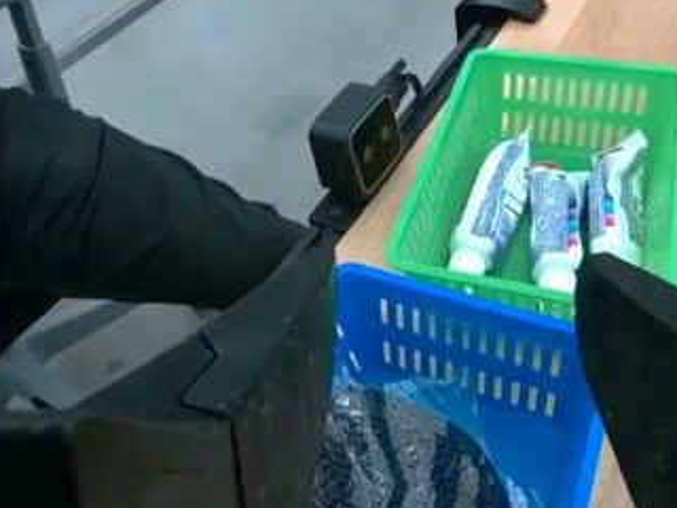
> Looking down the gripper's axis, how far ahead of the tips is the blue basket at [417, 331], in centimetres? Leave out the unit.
13.5
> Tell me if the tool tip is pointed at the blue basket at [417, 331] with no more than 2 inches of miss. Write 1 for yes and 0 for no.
0
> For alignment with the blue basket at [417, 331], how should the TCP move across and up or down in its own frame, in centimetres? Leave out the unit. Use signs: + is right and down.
0.2, 10.5
